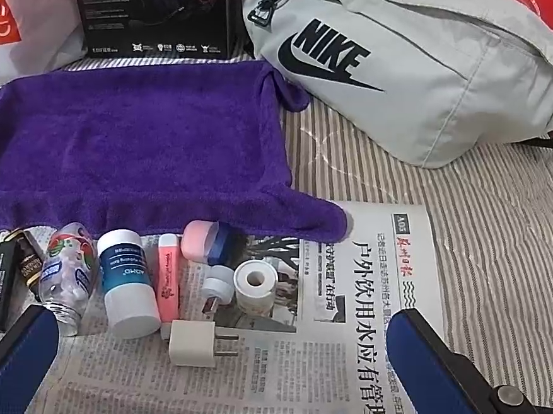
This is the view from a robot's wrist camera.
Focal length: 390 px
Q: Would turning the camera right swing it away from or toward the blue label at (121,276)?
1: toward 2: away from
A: 2
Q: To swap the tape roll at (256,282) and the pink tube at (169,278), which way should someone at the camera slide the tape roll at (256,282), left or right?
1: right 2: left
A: 2
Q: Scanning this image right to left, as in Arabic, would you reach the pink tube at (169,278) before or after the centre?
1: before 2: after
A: 2
